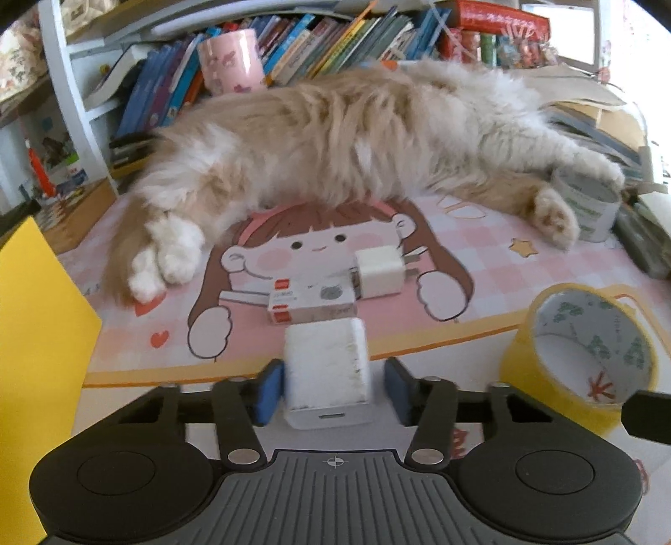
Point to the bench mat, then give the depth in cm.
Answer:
(482, 268), 21.3 cm

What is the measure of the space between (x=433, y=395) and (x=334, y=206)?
232 mm

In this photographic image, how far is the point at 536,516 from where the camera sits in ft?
0.117

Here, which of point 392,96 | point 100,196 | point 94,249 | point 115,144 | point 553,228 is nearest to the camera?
point 553,228

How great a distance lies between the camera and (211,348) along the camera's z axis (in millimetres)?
188

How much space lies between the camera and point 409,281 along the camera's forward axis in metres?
0.212

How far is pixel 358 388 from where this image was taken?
126mm

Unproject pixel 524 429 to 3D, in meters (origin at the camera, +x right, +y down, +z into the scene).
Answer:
(0.046, 0.035, 0.062)

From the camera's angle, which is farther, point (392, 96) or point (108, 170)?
point (108, 170)

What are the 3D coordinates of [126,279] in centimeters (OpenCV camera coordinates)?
(-18.3, -0.8, 22.7)

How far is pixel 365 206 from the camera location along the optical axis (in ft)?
0.937

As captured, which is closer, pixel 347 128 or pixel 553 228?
pixel 553 228

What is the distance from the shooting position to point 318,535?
3.9cm

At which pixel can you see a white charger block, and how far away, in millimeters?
[327,369], 135 millimeters

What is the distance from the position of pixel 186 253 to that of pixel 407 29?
0.474m

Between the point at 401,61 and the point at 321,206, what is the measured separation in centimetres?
28.6

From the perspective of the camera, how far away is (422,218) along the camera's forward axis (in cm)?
26.5

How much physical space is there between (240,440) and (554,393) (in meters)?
0.120

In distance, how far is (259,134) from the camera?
256 millimetres
